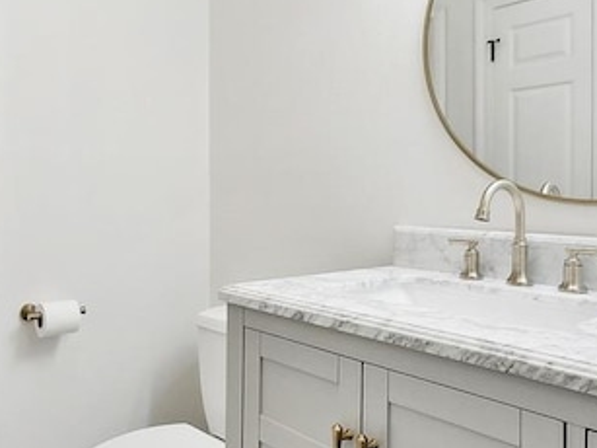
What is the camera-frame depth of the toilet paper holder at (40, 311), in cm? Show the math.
Edge pixels: (18, 315), (86, 313)
Real span across the view: about 19.7 cm
Apparent span = sqrt((86 - 18)^2 + (315 - 313)^2) = 68 px
Focal length: about 590 px
Depth = focal length * real span / apparent span = 590 * 19.7 / 68 = 170.9 cm
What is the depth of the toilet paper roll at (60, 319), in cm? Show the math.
Edge pixels: (35, 323), (82, 323)
Real span across the view: about 13.7 cm
Apparent span = 82 - 35 = 47 px
Depth = focal length * real span / apparent span = 590 * 13.7 / 47 = 172.0 cm
